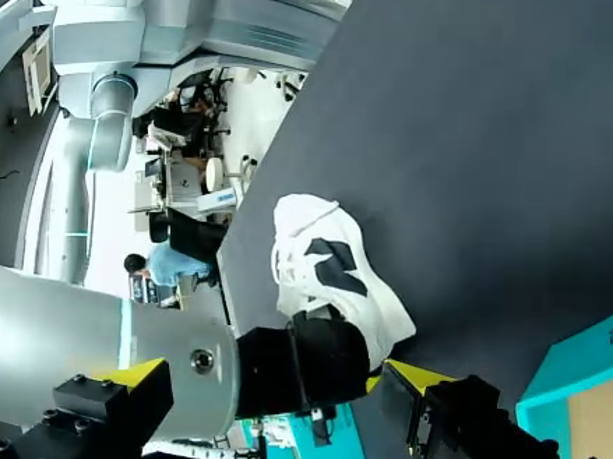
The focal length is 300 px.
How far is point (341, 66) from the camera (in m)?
0.486
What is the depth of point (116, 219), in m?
3.473
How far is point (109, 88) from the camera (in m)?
0.580
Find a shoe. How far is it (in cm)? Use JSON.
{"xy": [321, 267], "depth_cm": 35.0}
